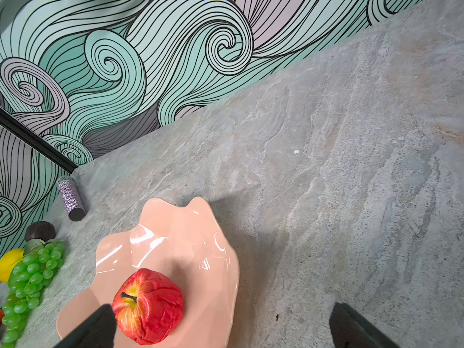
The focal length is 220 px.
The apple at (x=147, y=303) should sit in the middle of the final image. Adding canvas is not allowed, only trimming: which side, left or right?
Right.
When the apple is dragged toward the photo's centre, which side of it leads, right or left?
Right.
